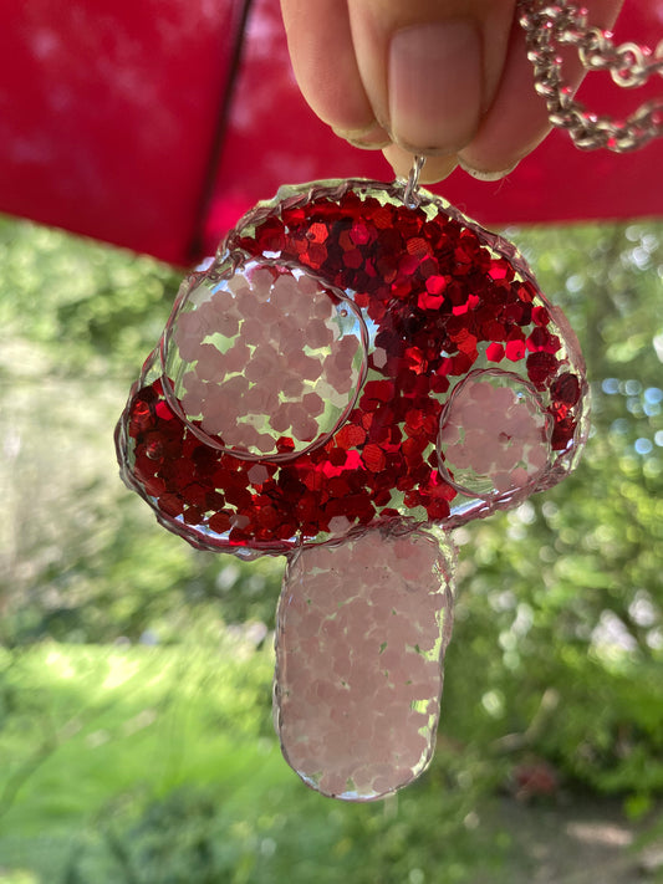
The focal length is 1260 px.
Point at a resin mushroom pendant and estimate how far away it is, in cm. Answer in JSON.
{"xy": [355, 446], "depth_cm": 15.1}
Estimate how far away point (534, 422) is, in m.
0.152
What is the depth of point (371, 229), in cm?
15.0
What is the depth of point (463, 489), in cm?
15.4
